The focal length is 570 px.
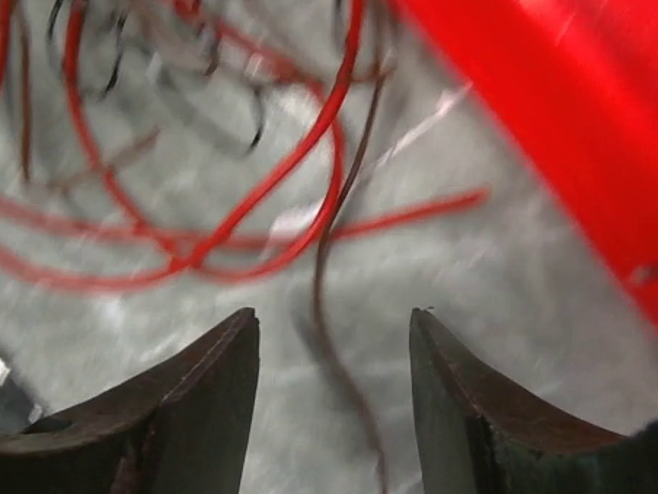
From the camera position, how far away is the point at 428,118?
0.475 ft

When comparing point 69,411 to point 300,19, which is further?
point 300,19

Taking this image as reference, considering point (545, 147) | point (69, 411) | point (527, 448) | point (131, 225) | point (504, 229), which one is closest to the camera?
point (527, 448)

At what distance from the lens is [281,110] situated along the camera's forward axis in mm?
155

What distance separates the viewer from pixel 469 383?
0.093 meters

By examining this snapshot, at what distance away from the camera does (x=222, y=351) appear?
0.365 feet

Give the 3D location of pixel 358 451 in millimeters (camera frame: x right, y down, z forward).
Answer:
(9, 62, 172)

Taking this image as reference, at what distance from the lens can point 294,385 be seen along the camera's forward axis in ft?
0.569

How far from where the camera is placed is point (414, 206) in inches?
5.94

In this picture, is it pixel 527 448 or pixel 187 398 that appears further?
pixel 187 398

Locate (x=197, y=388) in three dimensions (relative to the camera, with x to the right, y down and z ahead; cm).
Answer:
(-2.1, 2.3, 9.4)

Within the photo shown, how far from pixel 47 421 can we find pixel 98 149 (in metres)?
0.112

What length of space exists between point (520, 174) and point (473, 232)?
1.9 centimetres

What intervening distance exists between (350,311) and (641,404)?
8.1cm

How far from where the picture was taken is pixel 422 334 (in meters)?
0.123

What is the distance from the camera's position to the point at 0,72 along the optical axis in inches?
6.99

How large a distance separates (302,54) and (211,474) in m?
0.104

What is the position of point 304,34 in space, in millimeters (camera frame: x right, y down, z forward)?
(-6, -55, 149)

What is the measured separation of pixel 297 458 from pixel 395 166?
9.6 centimetres

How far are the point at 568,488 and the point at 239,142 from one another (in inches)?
5.27

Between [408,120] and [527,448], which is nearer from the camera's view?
[527,448]

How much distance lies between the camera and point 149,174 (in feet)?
0.561

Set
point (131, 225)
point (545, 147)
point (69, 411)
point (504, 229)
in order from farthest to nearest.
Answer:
point (131, 225)
point (504, 229)
point (545, 147)
point (69, 411)
